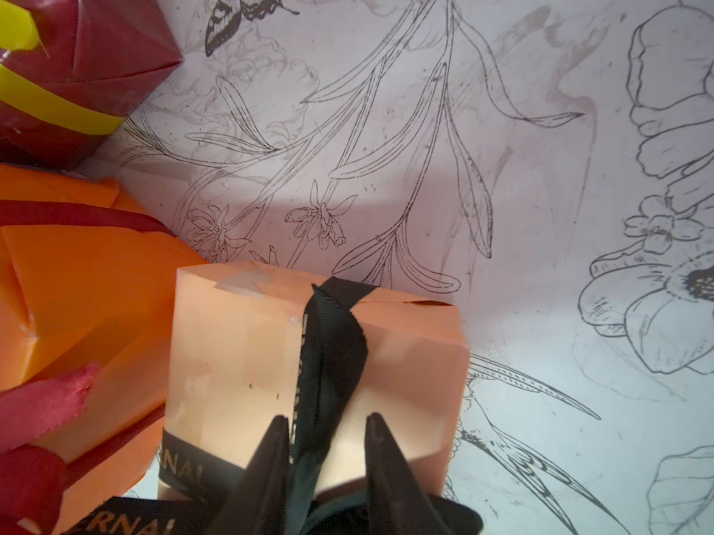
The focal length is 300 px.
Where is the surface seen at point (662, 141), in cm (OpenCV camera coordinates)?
(13.1, -5.1, 14.4)

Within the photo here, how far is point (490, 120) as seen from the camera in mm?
157

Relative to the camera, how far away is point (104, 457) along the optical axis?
136mm

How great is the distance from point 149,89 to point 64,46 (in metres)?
0.058

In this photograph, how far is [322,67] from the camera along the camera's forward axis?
172mm

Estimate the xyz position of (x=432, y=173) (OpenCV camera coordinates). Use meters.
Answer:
(0.039, -0.047, 0.165)

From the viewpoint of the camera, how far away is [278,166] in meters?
0.183

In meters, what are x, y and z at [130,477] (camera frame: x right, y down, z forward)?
(-0.139, 0.121, 0.173)

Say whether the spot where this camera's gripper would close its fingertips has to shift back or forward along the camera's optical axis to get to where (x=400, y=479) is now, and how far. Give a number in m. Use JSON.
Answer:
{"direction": "back", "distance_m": 0.025}

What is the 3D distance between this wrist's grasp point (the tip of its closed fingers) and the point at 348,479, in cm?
3.1

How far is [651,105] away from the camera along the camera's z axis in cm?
14.4

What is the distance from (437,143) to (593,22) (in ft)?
0.254

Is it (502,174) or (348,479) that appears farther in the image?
(502,174)

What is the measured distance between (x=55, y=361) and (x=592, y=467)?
242 millimetres

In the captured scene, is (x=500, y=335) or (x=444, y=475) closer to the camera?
(x=444, y=475)

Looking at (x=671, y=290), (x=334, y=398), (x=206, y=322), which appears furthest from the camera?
(x=671, y=290)

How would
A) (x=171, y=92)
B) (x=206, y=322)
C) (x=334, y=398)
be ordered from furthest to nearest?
(x=171, y=92), (x=206, y=322), (x=334, y=398)

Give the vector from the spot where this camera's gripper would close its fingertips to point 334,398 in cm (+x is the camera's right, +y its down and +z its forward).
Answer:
(0.1, -0.6, 1.1)

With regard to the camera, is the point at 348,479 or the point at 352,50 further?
the point at 352,50

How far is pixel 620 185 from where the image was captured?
14.9 centimetres

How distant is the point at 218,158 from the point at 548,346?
216 millimetres

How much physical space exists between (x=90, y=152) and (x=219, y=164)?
11.2 cm

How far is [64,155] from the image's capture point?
0.190 meters

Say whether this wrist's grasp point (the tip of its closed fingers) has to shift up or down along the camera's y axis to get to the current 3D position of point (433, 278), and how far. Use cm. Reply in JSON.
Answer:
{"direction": "up", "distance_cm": 4.4}

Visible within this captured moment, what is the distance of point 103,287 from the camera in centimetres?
12.2

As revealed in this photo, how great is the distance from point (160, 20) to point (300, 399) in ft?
0.755

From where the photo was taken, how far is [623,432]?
15.8 cm
